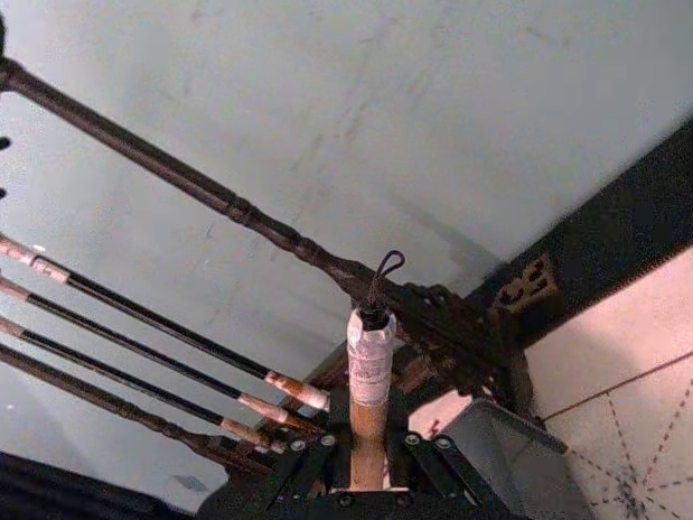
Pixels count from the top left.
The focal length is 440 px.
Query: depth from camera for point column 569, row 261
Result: 301 millimetres
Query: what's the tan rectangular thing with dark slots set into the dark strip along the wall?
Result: it looks like an electrical outlet.
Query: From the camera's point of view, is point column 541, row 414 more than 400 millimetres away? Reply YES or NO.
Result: NO
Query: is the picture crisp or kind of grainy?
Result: kind of grainy
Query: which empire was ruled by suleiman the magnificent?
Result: the ottoman empire
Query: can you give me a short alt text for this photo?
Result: a robot gripper holds a brush-like stick with a loop on its end, near a dark carved wooden rack by a pale wall.
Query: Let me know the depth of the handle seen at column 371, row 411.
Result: 148 millimetres
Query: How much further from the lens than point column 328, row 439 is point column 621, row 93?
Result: 126 millimetres
